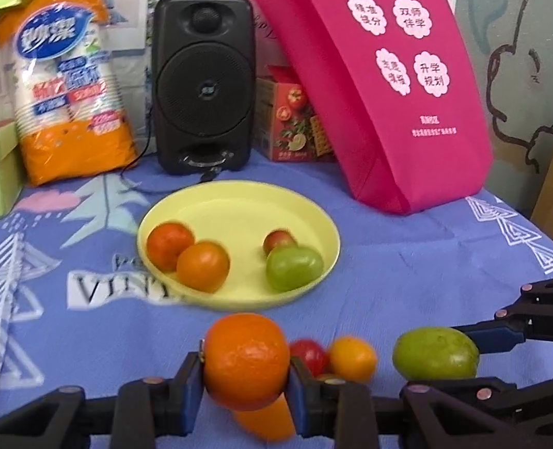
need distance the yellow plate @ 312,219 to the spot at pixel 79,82 32.7 cm
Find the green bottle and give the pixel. The camera can't see the green bottle from here.
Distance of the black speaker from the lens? 44.2 cm
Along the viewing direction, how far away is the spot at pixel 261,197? 43.5 cm
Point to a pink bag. 383,84
